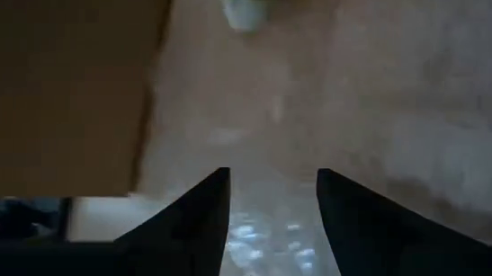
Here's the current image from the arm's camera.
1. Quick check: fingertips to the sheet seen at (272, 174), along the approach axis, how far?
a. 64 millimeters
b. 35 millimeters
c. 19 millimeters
b
